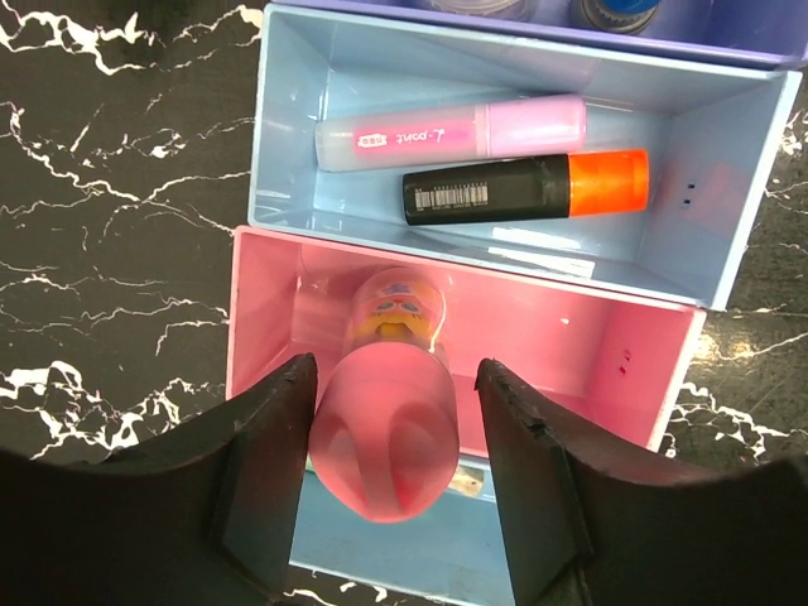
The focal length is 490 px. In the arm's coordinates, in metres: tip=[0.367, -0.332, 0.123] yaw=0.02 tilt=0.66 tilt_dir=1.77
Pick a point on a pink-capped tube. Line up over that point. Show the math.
Pink-capped tube: pixel (385, 442)
Where the gripper would land: (399, 371)
Offset right in the image ~ 0.001 m
Offset up in the image ~ -0.009 m
Image right, in the arm's axes = (cos(yaw), sin(yaw)) = (cos(0.02), sin(0.02)) = (1.000, 0.020)
Image up, in the arm's axes = (-sin(yaw), cos(yaw)) = (-0.020, 1.000)
Move = offset right * image right + offset up * image up = 0.001 * (1.000, 0.020) + (-0.009) * (-0.020, 1.000) = (0.001, -0.009) m
New position = tip + move = (0.367, -0.332) + (0.001, -0.009) = (0.368, -0.341) m
Distance to move = sqrt(0.001**2 + (-0.009)**2) = 0.009 m
Lined up before the move (within 0.02 m)? 0.009 < 0.02, so yes
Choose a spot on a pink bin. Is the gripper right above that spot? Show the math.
Pink bin: pixel (606, 366)
Where the gripper would land: (399, 371)
Offset right in the image ~ 0.087 m
Offset up in the image ~ -0.025 m
Image right, in the arm's axes = (cos(yaw), sin(yaw)) = (cos(0.02), sin(0.02)) = (1.000, 0.020)
Image up, in the arm's axes = (-sin(yaw), cos(yaw)) = (-0.020, 1.000)
Move = offset right * image right + offset up * image up = 0.087 * (1.000, 0.020) + (-0.025) * (-0.020, 1.000) = (0.087, -0.023) m
New position = tip + move = (0.367, -0.332) + (0.087, -0.023) = (0.454, -0.355) m
Distance to move = sqrt(0.087**2 + (-0.023)**2) = 0.090 m
Lined up (within 0.02 m)? 0.090 >= 0.02, so no
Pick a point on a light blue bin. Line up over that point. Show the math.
Light blue bin: pixel (726, 188)
Where the gripper would land: (399, 371)
Offset right in the image ~ 0.104 m
Offset up in the image ~ 0.056 m
Image right, in the arm's axes = (cos(yaw), sin(yaw)) = (cos(0.02), sin(0.02)) = (1.000, 0.020)
Image up, in the arm's axes = (-sin(yaw), cos(yaw)) = (-0.020, 1.000)
Move = offset right * image right + offset up * image up = 0.104 * (1.000, 0.020) + 0.056 * (-0.020, 1.000) = (0.103, 0.058) m
New position = tip + move = (0.367, -0.332) + (0.103, 0.058) = (0.470, -0.274) m
Distance to move = sqrt(0.103**2 + 0.058**2) = 0.118 m
Lined up before the move (within 0.02 m)? 0.118 >= 0.02, so no
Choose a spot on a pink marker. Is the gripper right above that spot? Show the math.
Pink marker: pixel (455, 133)
Where the gripper would land: (399, 371)
Offset right in the image ~ 0.011 m
Offset up in the image ~ 0.079 m
Image right, in the arm's axes = (cos(yaw), sin(yaw)) = (cos(0.02), sin(0.02)) = (1.000, 0.020)
Image up, in the arm's axes = (-sin(yaw), cos(yaw)) = (-0.020, 1.000)
Move = offset right * image right + offset up * image up = 0.011 * (1.000, 0.020) + 0.079 * (-0.020, 1.000) = (0.009, 0.079) m
New position = tip + move = (0.367, -0.332) + (0.009, 0.079) = (0.376, -0.253) m
Distance to move = sqrt(0.009**2 + 0.079**2) = 0.080 m
Lined up (within 0.02 m)? 0.080 >= 0.02, so no
